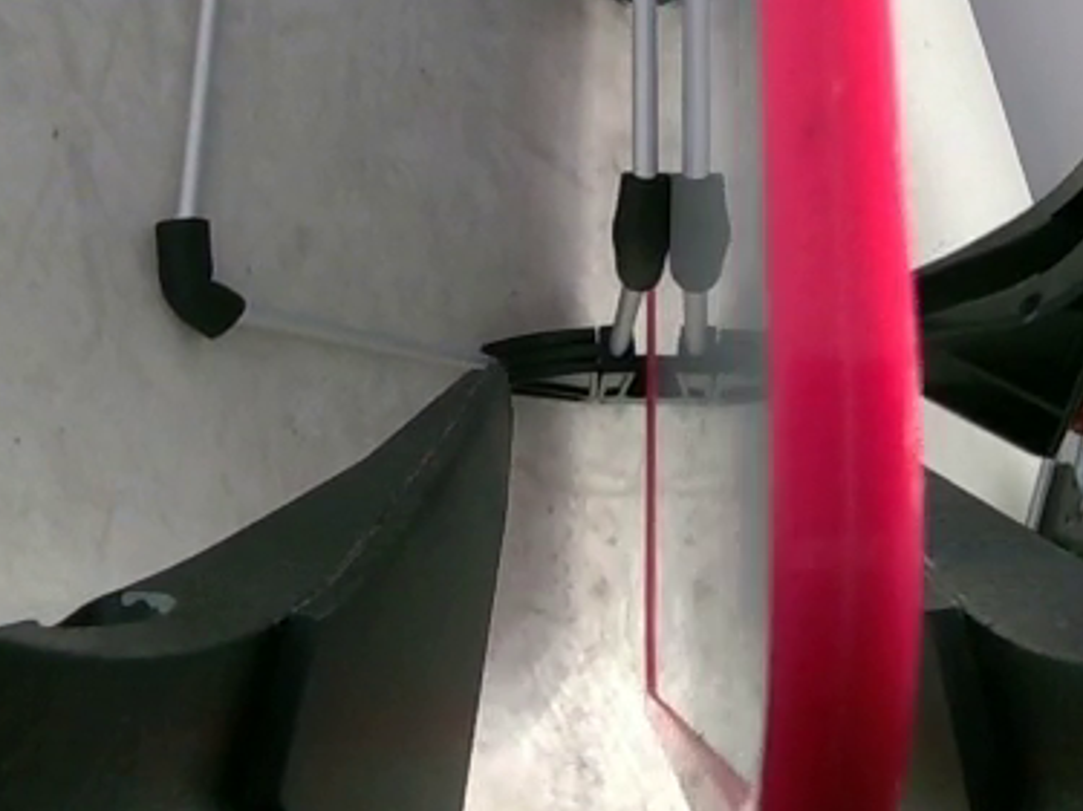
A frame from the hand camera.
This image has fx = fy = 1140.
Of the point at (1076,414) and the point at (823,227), the point at (1076,414) is lower.
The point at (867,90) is 19.1 cm above the work surface.
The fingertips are 12.4 cm off the work surface.
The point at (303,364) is 0.0 cm above the work surface.
